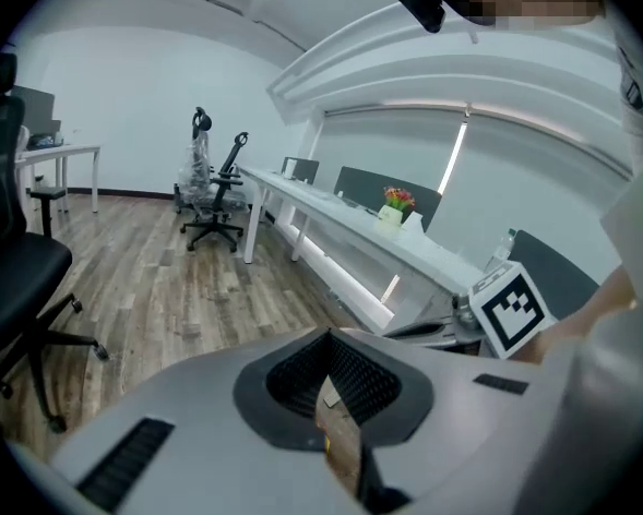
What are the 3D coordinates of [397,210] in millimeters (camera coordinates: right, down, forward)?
(390, -241, 774)

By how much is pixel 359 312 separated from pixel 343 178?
105.1cm

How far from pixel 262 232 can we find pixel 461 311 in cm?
214.8

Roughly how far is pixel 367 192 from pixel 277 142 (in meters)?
2.23

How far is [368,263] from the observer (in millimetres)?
1436

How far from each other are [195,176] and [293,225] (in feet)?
4.95

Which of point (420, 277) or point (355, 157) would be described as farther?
point (355, 157)

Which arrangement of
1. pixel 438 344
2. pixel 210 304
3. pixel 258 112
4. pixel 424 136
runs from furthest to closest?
1. pixel 258 112
2. pixel 424 136
3. pixel 210 304
4. pixel 438 344

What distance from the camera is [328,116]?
5.812 feet

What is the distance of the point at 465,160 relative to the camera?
0.77 meters

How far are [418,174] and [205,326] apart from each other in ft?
5.54

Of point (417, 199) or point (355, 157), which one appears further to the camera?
point (355, 157)

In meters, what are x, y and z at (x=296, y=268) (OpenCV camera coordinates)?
(-0.242, 0.111, 1.579)

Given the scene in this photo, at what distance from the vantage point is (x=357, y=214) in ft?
2.07

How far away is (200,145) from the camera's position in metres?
0.94

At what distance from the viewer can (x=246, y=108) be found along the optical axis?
179.7 cm

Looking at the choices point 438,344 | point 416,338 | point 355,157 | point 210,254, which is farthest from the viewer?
point 355,157

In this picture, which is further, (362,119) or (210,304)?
(362,119)

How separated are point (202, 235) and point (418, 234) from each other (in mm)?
1650

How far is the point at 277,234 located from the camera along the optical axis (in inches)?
86.46

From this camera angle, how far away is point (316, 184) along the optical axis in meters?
1.97

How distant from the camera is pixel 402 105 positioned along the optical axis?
1014 mm

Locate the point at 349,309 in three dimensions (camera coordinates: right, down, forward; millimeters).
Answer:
(226, 420, 1293)
